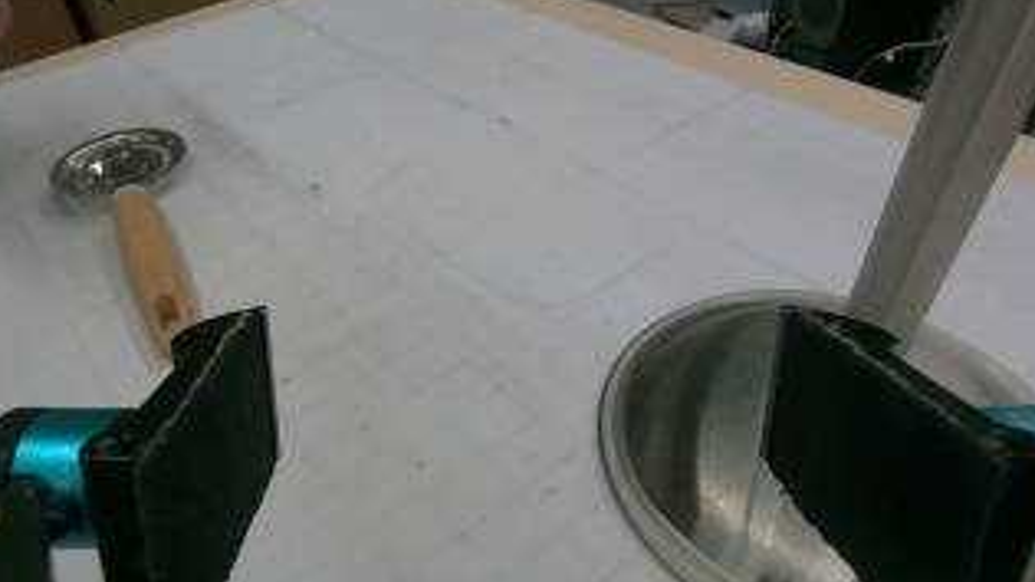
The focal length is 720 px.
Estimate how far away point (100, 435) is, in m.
0.07
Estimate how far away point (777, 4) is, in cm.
150.8
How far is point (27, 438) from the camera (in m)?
0.07
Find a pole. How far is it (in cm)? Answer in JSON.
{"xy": [974, 113], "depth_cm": 14.9}
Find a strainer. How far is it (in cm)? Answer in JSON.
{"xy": [136, 212], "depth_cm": 34.5}
